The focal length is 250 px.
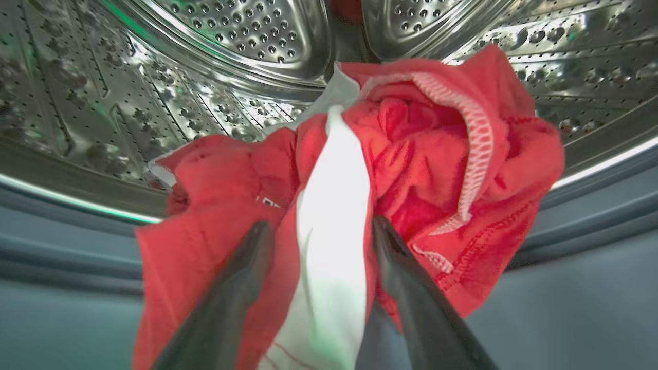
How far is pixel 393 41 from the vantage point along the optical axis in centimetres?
29.0

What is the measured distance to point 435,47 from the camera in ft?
0.95
